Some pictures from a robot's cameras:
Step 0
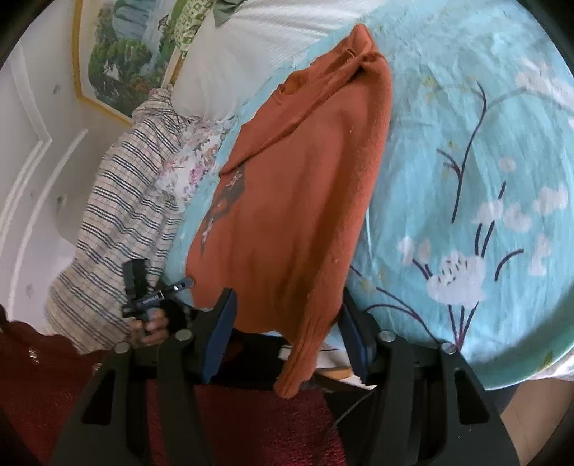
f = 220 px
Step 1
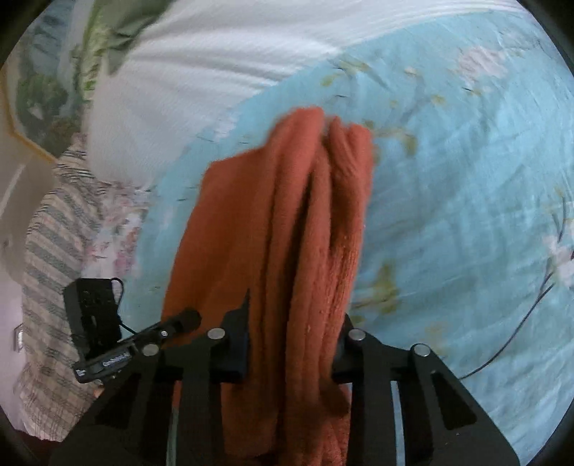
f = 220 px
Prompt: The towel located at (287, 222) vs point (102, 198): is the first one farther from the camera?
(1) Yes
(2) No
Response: 2

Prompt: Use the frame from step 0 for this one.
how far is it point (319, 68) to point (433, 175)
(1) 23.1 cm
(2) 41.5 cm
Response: 2

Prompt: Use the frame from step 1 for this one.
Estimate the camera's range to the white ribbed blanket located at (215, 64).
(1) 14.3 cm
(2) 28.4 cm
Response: 2

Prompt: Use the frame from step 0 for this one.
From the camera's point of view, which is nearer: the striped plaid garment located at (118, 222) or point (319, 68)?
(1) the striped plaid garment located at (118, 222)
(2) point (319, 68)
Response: 2

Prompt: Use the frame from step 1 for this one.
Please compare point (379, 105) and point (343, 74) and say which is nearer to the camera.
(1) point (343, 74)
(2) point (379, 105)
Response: 2

